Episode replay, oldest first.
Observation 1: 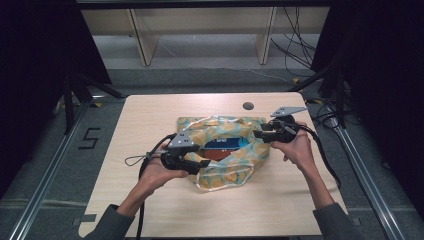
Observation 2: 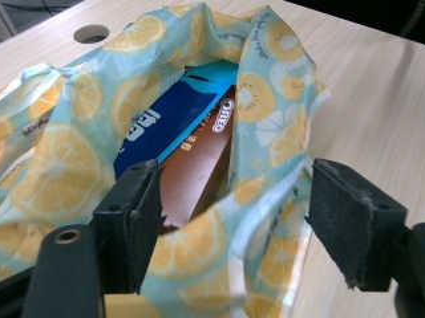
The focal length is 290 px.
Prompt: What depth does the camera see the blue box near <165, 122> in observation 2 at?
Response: roughly 23.7 cm

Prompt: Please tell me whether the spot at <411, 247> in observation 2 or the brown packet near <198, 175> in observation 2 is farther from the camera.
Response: the brown packet near <198, 175> in observation 2

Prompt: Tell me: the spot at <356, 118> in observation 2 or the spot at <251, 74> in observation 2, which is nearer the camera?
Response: the spot at <251, 74> in observation 2

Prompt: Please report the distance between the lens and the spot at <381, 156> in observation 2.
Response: roughly 29.4 cm

